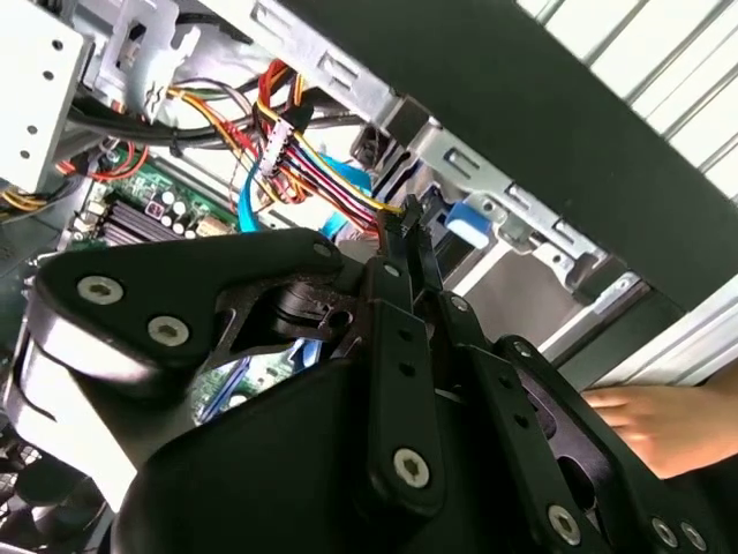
I want to know how far the point at (37, 200) is from the camera.
28.5 cm
Give the depth of the point at (618, 504) relative to the camera.
8.5 cm
I'd like the distance from the camera to the point at (126, 344).
6.5 cm
the depth at the point at (42, 439)?
7.8 cm
how far away is the point at (534, 416) from the camera in this shot
8.8 cm
From the viewpoint of this shot, is the point at (692, 166) under 27 cm away? (yes/no)
yes
